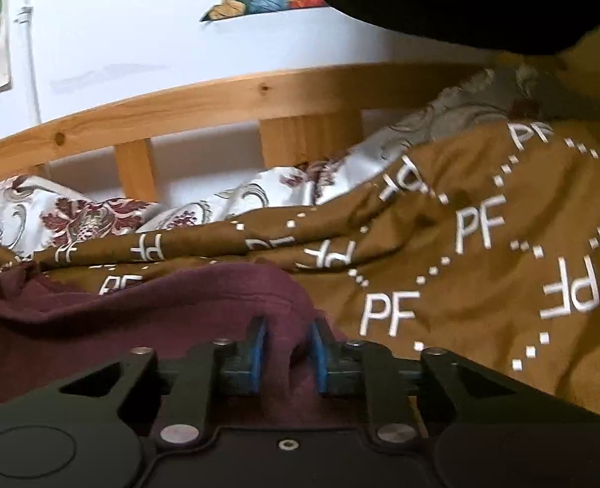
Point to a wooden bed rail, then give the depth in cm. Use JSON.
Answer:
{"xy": [206, 105], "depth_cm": 41.2}

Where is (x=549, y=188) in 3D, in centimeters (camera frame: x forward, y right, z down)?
(17.0, 13.9, -3.0)

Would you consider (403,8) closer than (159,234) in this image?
Yes

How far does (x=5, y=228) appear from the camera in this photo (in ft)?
1.260

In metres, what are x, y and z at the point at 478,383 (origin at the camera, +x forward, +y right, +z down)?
(0.074, 0.041, 0.032)

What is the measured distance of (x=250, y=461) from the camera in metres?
0.051

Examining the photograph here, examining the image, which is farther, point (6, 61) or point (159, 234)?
point (6, 61)

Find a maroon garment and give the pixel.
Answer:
[166,317]

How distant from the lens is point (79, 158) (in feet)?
1.504

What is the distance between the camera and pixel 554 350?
0.136 meters

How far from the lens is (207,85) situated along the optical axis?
15.84 inches

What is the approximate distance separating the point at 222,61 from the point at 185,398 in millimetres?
486

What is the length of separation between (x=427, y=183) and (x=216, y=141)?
325 mm

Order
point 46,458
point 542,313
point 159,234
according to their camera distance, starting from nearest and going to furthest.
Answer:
point 46,458 < point 542,313 < point 159,234

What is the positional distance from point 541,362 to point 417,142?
8.97 inches

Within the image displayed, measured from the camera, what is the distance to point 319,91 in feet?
1.336

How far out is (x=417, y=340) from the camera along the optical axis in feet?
0.600

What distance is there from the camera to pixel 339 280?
236 mm

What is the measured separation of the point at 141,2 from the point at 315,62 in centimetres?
27.3
